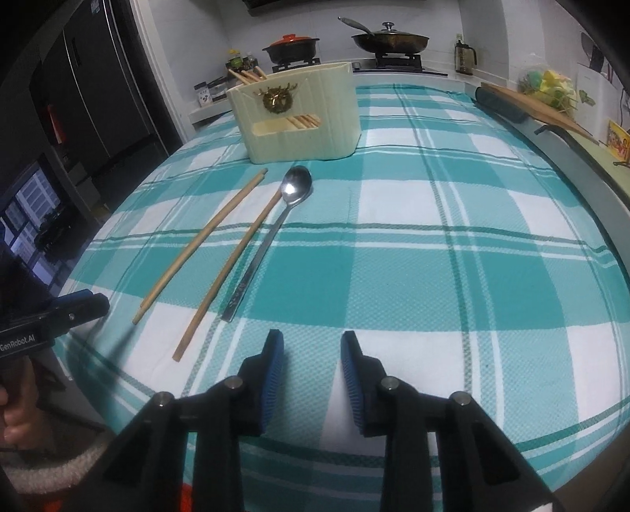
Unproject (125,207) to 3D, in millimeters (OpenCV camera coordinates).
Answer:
(-387, -135, 384)

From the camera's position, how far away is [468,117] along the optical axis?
0.357 m

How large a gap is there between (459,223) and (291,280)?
154mm

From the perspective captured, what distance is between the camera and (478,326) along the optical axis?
125 millimetres

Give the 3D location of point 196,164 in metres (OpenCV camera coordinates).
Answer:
(-0.227, -0.215, 0.407)

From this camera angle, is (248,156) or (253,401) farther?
(248,156)

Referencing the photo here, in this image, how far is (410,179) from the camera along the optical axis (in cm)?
23.6

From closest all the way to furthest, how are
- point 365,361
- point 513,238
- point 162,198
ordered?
point 365,361 < point 513,238 < point 162,198

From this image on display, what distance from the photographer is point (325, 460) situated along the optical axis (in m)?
0.096

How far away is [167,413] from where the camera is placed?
0.197 ft

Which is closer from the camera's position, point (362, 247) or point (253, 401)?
point (253, 401)

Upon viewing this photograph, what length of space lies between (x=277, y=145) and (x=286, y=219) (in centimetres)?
14.1

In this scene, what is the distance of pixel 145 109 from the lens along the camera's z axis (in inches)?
25.67

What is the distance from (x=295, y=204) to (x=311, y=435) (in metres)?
0.203

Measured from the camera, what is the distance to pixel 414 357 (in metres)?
0.125

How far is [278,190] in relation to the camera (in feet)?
0.857

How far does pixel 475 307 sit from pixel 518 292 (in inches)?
1.74
